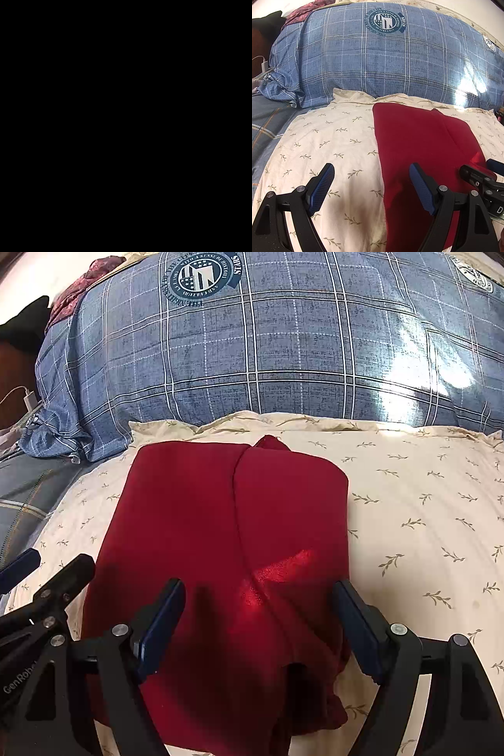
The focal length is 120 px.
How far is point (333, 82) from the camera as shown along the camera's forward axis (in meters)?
0.375

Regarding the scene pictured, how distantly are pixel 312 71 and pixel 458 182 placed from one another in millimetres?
502

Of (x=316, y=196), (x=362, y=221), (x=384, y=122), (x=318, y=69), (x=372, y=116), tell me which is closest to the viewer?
(x=316, y=196)

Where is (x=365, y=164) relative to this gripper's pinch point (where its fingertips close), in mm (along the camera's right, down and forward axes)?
(-14, 23, 62)

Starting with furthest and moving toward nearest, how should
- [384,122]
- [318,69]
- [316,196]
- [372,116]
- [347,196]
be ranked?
[318,69]
[372,116]
[384,122]
[347,196]
[316,196]

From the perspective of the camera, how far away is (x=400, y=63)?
36.5 centimetres

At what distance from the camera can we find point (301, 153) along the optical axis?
0.663ft

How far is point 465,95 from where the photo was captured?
384 mm

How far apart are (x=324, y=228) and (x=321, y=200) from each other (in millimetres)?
96

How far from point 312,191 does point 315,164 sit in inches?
5.62

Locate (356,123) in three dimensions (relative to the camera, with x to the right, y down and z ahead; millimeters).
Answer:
(-51, -7, 282)

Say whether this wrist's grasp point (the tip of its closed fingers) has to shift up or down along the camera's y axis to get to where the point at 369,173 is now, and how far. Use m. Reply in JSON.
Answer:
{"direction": "down", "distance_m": 0.034}

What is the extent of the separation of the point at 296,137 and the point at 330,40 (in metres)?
0.357

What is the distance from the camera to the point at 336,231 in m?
0.105

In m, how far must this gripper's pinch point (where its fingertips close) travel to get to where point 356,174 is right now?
0.063

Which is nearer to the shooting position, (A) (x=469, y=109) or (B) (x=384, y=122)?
(B) (x=384, y=122)

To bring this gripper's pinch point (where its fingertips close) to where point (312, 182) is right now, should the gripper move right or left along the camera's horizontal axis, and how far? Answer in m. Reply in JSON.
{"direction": "left", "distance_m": 0.044}

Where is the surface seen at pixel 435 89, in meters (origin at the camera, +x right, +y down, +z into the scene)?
(0.213, -0.136, 0.390)

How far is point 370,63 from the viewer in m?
0.362

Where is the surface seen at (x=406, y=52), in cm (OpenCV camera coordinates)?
(10.1, -25.9, 35.4)

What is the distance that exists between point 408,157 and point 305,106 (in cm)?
42.7

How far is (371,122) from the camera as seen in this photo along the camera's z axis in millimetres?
285

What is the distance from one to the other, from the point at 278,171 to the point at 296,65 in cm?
37.5

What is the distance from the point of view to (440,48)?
33.7 centimetres

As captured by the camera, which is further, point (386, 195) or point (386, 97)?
point (386, 97)

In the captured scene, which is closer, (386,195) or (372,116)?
(386,195)

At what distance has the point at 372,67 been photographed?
366 mm
